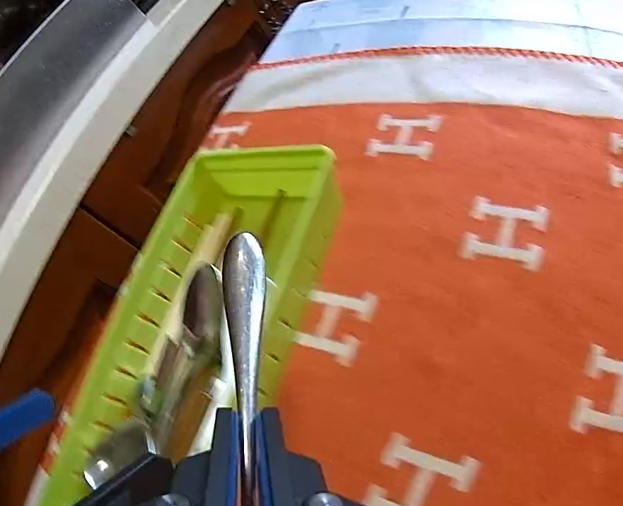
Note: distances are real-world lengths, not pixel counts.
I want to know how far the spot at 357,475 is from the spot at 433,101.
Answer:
~26.7 cm
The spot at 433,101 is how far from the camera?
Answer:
~31.3 cm
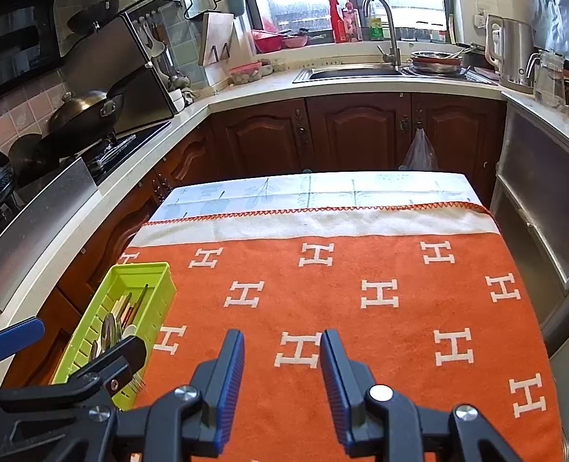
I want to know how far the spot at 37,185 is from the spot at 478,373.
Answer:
~92.5 cm
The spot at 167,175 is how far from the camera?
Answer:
~77.7 cm
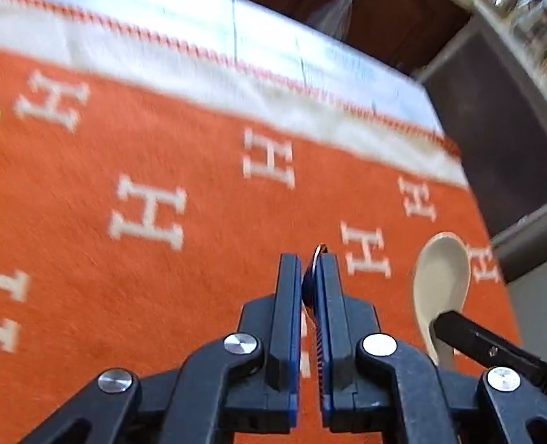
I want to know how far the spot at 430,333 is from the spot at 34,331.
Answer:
~21.2 cm
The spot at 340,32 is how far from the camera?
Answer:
~93.9 cm
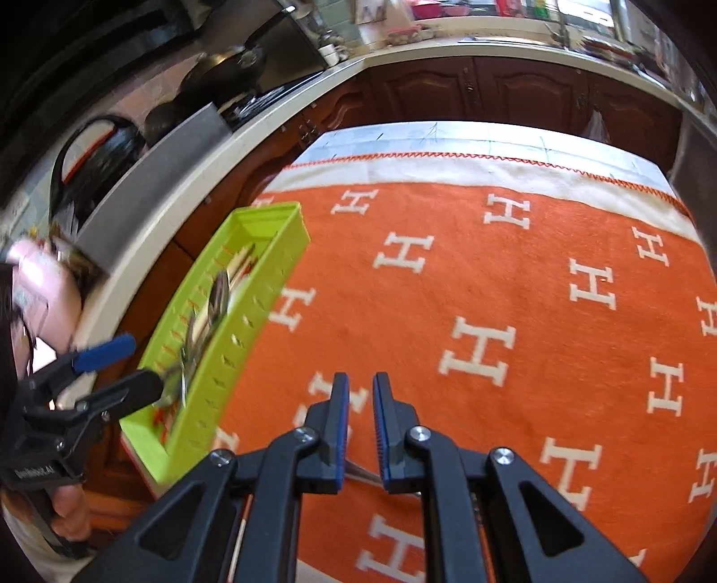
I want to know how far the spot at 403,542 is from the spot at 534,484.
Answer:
~12.6 cm
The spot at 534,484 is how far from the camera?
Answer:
~5.1 cm
